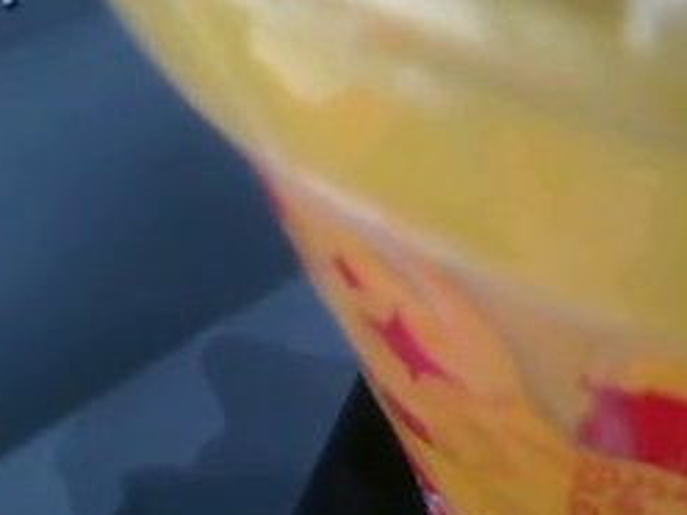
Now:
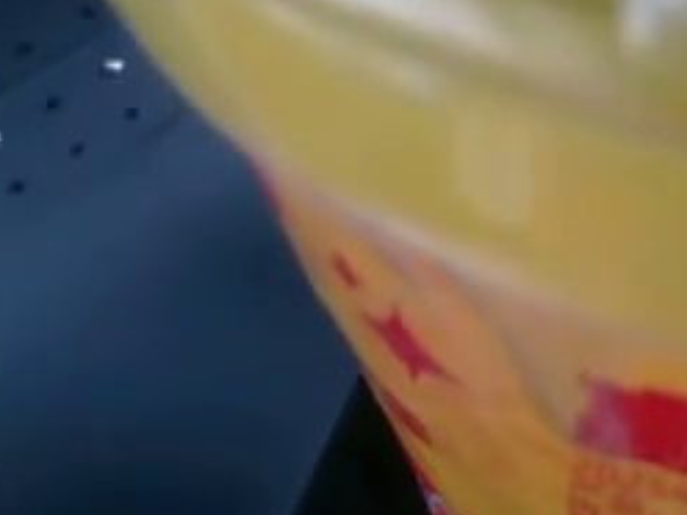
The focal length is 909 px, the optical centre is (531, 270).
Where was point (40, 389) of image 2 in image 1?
[74, 151]
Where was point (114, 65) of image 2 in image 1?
out of view
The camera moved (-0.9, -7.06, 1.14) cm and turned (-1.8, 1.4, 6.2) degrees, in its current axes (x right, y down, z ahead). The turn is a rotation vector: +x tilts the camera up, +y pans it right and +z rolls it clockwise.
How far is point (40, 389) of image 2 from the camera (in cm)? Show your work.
In image 1: (74, 151)
Lens distortion: small
Corrected for the turn = (74, 151) rotated by (1.8, -1.4, -6.2) degrees = (32, 172)
Shift in y = 172 - 389 = -217 px
Pixels from centre = 172 - 270 = -98 px
Depth = (focal length * move down - pixels from centre * move ahead) / shift = (909 * (-7.06) - (-98) * 1.14) / (-217) = (-6417.54 - (-111.72)) / (-217) = -6305.82 / (-217) = 29.1 cm
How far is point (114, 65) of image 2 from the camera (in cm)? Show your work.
In image 1: out of view, so can't triangulate
Depth: about 32.6 cm
